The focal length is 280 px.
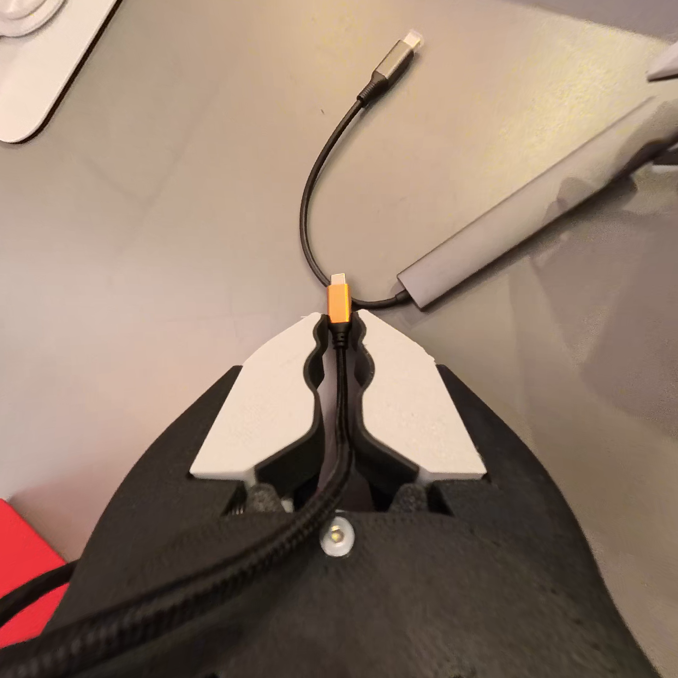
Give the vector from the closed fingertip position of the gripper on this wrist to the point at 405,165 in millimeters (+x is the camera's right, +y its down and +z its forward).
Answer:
(35, -82, 8)

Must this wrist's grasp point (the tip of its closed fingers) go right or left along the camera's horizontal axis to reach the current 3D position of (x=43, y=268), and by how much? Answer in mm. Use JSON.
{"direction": "left", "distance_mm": 202}

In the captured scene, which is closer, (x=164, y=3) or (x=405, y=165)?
(x=405, y=165)

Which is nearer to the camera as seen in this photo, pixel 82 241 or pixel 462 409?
pixel 462 409

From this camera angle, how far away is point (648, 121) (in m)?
0.121

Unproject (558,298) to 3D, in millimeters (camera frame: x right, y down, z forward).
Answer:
(99, -18, 128)

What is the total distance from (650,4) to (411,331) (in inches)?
7.56

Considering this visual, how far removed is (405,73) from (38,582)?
0.280 m

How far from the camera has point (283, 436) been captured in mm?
70

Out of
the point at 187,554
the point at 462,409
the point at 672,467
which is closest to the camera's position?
the point at 187,554

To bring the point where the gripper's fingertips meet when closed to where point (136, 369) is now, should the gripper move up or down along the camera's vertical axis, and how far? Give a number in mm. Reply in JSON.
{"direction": "down", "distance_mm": 29}

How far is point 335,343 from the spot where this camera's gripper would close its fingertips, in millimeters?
15

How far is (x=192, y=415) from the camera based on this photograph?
0.249ft

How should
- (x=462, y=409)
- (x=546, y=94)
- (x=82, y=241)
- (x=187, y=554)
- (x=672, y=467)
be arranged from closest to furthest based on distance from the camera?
(x=187, y=554)
(x=462, y=409)
(x=672, y=467)
(x=546, y=94)
(x=82, y=241)

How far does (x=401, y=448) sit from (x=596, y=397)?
0.108 metres

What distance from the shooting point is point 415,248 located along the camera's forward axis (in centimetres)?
14.4

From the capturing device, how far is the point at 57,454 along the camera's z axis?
0.172 meters

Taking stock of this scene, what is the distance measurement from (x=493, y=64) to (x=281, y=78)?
12.0 centimetres

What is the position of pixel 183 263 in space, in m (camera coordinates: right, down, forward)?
(-0.094, -0.046, 0.172)

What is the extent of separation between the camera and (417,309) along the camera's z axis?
140 mm

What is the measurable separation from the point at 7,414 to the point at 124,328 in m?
0.100

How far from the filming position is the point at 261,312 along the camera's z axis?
0.157 metres

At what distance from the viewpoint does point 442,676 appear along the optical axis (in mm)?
36

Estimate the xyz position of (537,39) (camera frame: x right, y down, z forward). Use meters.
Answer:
(0.101, -0.152, 0.144)

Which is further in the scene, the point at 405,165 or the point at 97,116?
the point at 97,116

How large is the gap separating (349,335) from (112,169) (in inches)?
7.89

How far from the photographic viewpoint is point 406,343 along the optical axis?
0.104 metres
